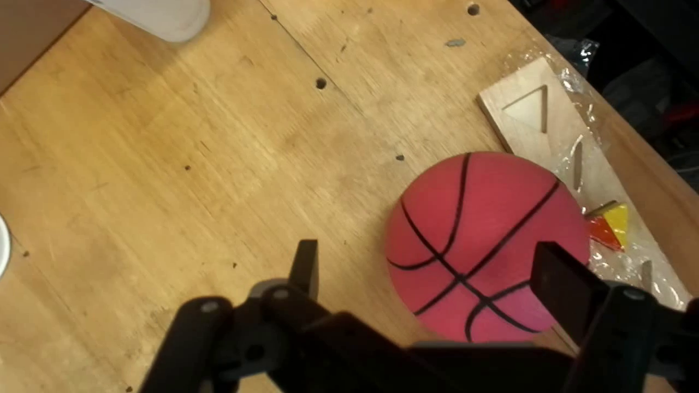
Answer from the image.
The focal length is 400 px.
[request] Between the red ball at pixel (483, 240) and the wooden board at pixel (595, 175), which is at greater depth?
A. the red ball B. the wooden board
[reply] B.
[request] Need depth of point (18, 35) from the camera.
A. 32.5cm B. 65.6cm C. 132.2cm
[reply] A.
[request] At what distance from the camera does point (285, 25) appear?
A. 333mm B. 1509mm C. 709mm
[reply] A.
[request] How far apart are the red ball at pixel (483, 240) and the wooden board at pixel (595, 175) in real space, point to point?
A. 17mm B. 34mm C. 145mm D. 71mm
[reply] C.
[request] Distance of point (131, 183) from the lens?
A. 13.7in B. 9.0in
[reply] A.
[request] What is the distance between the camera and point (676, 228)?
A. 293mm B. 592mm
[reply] A.
